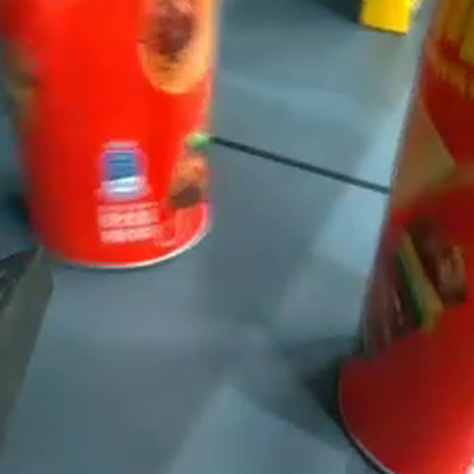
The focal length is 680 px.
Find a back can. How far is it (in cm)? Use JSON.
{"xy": [104, 104], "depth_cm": 19.7}
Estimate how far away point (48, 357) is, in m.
0.209
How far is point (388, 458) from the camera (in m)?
0.180
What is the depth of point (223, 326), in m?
0.224
